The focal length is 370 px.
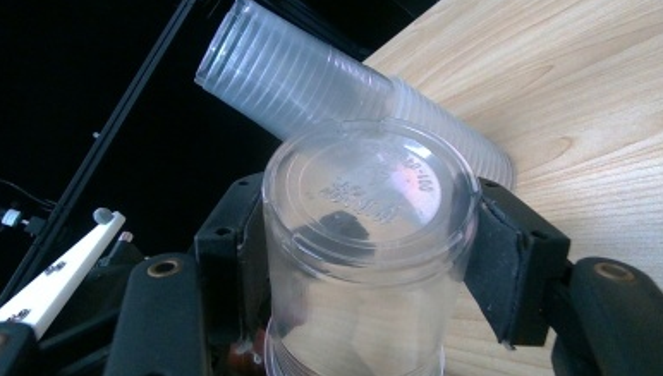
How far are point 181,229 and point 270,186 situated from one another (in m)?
1.111

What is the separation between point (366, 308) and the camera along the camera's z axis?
8.2 centimetres

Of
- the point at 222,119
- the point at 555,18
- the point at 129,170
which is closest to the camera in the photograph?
the point at 555,18

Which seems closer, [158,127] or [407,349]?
[407,349]

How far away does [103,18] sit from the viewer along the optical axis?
3.385 feet

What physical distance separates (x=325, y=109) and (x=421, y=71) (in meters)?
0.253

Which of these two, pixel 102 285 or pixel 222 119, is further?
pixel 222 119

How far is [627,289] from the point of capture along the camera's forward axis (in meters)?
0.064

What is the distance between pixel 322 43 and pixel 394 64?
30.3 centimetres

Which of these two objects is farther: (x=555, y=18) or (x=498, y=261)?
(x=555, y=18)

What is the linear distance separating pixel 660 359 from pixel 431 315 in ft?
0.146

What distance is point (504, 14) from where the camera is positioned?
1.034ft

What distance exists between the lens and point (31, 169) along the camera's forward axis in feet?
3.094

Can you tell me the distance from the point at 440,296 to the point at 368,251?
0.078 ft

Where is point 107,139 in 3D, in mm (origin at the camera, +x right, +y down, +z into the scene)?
(-615, -132, 1005)

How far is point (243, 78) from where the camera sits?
0.572 feet

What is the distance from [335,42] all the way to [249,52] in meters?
1.480

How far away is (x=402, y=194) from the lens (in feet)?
0.294

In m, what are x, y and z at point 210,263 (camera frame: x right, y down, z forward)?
(-0.023, 0.014, 0.071)

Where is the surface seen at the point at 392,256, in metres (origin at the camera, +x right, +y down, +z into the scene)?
(0.012, 0.014, 0.077)

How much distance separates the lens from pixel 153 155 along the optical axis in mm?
1067

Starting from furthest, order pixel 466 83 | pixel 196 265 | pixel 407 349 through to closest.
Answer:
pixel 466 83, pixel 407 349, pixel 196 265

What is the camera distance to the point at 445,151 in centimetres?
9.6
